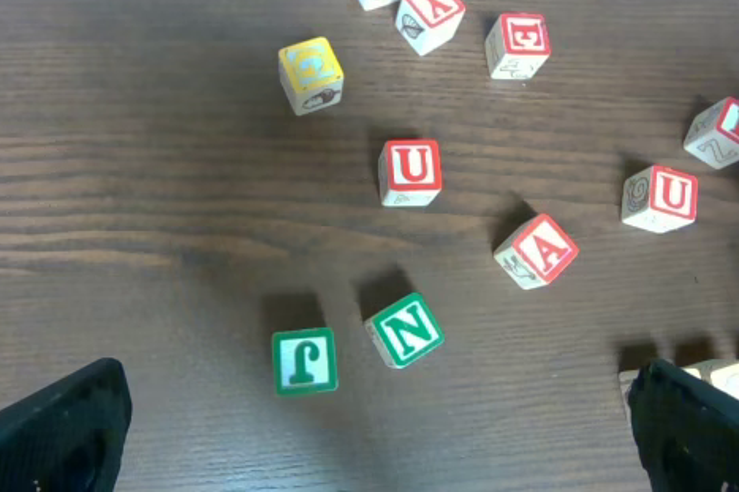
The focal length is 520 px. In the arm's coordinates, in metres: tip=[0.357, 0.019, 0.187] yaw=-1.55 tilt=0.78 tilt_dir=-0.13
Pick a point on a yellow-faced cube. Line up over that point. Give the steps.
Yellow-faced cube: at (310, 67)
Going straight down, the gripper lands at: (322, 381)
Error right in the image ≈ -0.014 m
Error up in the image ≈ 0.170 m
Image right, in the arm's axes = (cos(yaw), sin(yaw)) = (cos(-1.55), sin(-1.55)) = (0.021, -1.000)
Image up, in the arm's axes = (-sin(yaw), cos(yaw)) = (1.000, 0.021)
Move = error right × image right + error up × image up = -0.014 × (0.021, -1.000) + 0.170 × (1.000, 0.021) = (0.170, 0.018) m
New position = tip + move = (0.357, 0.019) + (0.170, 0.018) = (0.527, 0.037) m
Length of the move = √(0.170² + 0.018²) = 0.171 m
Already lined up (within 0.02 m)? 0.171 ≥ 0.02, so no
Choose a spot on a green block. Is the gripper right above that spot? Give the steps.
Green block: at (303, 347)
Going straight down, the gripper lands at: (322, 381)
Error right in the image ≈ -0.011 m
Error up in the image ≈ 0.015 m
Image right, in the arm's axes = (cos(yaw), sin(yaw)) = (cos(-1.55), sin(-1.55)) = (0.021, -1.000)
Image up, in the arm's axes = (-sin(yaw), cos(yaw)) = (1.000, 0.021)
Move = error right × image right + error up × image up = -0.011 × (0.021, -1.000) + 0.015 × (1.000, 0.021) = (0.015, 0.011) m
New position = tip + move = (0.357, 0.019) + (0.015, 0.011) = (0.372, 0.030) m
Length of the move = √(0.015² + 0.011²) = 0.019 m
Lined up (within 0.02 m)? 0.019 < 0.02, so yes
